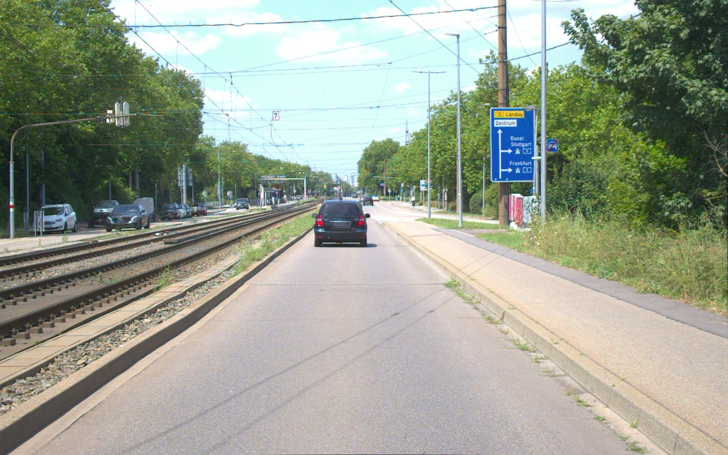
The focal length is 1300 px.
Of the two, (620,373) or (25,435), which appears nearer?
(25,435)

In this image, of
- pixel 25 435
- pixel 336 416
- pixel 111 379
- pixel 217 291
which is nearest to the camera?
pixel 25 435

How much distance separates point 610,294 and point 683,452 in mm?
10477

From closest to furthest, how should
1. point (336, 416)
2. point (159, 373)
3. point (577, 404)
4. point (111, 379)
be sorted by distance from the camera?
point (336, 416), point (577, 404), point (111, 379), point (159, 373)

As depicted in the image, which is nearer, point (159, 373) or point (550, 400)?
point (550, 400)

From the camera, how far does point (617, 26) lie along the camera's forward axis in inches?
809

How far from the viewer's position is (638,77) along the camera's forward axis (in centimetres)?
1898

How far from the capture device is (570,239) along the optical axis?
92.9ft

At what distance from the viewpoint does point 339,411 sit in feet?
31.7

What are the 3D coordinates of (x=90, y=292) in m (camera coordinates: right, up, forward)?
(-4.62, -1.19, 22.19)

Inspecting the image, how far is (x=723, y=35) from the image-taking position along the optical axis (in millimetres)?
19524

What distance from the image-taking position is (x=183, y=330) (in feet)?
49.3

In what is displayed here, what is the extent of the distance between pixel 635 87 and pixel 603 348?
8496 millimetres

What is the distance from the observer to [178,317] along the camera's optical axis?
15949mm

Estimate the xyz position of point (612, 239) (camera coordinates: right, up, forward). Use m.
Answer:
(4.59, -0.30, 23.73)

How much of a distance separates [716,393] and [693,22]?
10.4 metres

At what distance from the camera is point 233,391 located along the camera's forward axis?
34.8 feet

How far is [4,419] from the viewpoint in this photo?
8.47 m

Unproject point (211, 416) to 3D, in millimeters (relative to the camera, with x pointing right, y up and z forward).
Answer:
(-1079, -1381, 9340)

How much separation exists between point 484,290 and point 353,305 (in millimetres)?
2751

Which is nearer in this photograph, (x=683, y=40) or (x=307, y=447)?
(x=307, y=447)

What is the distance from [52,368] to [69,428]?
199 centimetres

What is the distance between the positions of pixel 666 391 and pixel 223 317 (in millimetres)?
8940
